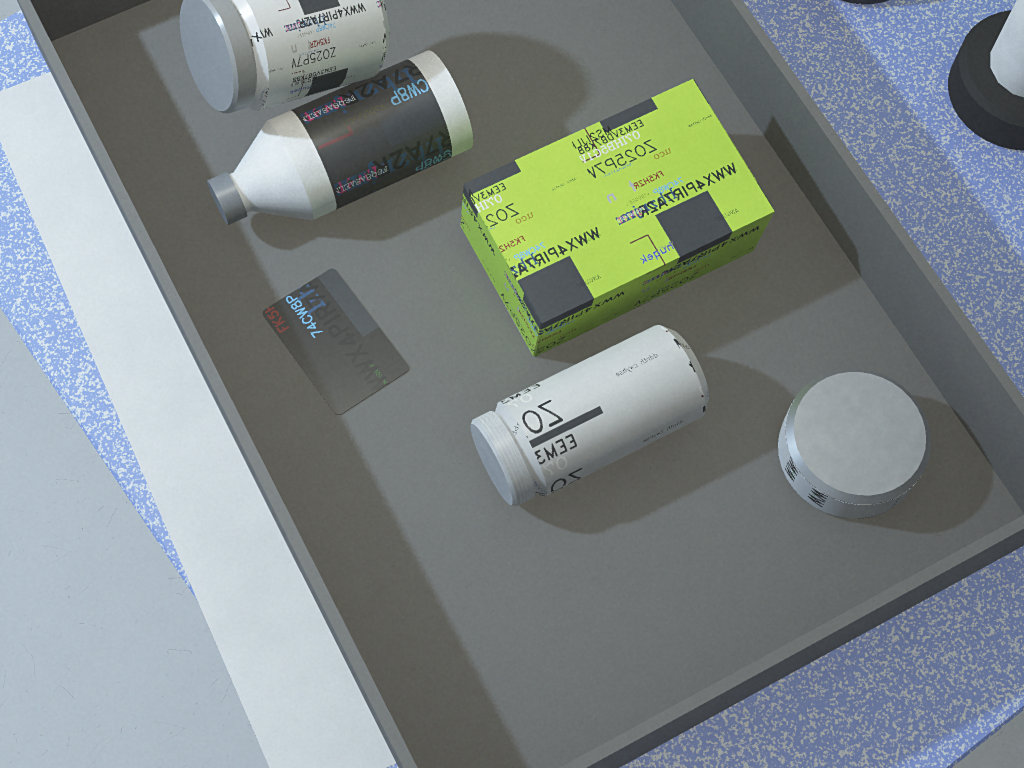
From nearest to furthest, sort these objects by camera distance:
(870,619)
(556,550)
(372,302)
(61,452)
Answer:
1. (870,619)
2. (556,550)
3. (372,302)
4. (61,452)

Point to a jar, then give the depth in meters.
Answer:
(280, 48), 0.918 meters

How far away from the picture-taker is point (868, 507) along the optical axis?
92.2 centimetres

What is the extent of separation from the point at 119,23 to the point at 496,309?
1.083ft

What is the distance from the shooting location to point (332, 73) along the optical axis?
95.0 cm

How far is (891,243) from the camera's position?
94.9 centimetres

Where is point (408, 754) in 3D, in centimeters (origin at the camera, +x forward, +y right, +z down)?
(81.8, -5.3, 18.9)

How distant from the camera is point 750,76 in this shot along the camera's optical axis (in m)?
1.026

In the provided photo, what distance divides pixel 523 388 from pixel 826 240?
0.219 meters

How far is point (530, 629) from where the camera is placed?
3.010 feet

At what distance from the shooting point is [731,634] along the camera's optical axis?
91.8 centimetres

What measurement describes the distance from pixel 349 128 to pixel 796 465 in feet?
1.097

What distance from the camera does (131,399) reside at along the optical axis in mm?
972

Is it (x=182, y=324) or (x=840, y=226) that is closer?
(x=182, y=324)

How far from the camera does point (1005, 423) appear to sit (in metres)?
0.919

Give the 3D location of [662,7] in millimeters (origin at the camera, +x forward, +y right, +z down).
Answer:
(1086, 102, -256)

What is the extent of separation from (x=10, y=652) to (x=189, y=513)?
0.779 m

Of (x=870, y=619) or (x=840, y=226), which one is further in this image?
(x=840, y=226)
